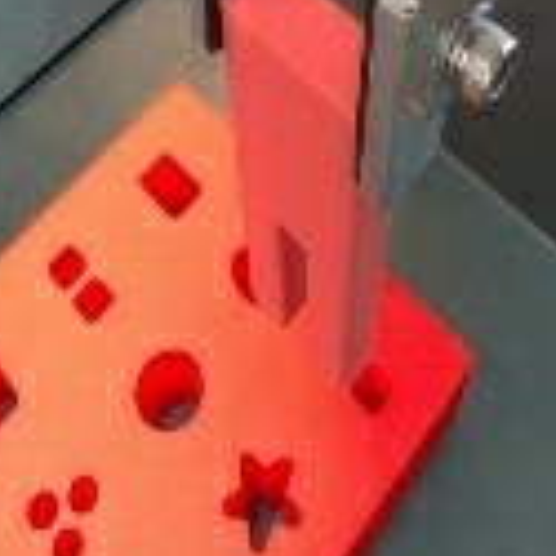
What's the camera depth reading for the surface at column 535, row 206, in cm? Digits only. 44.0
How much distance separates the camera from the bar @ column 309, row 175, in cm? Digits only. 15.2
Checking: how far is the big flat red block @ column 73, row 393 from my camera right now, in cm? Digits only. 36.0
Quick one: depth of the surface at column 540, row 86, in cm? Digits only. 39.8
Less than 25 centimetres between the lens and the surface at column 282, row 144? Yes
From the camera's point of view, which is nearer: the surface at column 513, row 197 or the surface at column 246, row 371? surface at column 246, row 371
